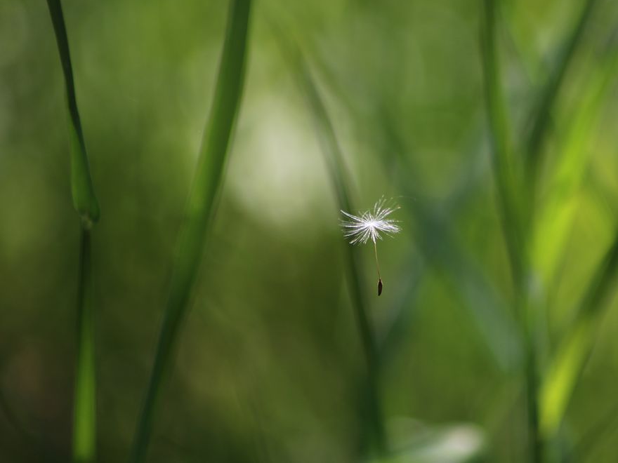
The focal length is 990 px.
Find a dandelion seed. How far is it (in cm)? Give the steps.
Location: (371, 229)
Edge pixels: (376, 201), (378, 294)
Size in the image = √((378 - 376)² + (294 - 201)²) = 93 px
Physical size ≈ 1.3 cm
Depth = focal length · physical size / size in the image = 990 · 1.3 / 93 = 13.8 cm
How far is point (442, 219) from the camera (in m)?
0.187
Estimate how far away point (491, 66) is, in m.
0.138
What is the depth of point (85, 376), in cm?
12.1
